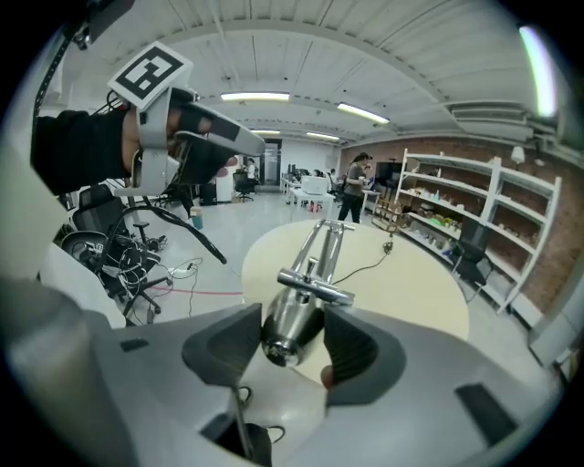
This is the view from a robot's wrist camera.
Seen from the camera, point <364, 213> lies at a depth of 4.026 m.
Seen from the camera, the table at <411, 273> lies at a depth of 0.478 m.
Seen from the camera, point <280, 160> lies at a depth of 4.547 m.
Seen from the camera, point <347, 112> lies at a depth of 2.430 m.
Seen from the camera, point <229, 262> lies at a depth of 1.632 m.
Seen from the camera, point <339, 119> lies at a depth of 3.117 m.
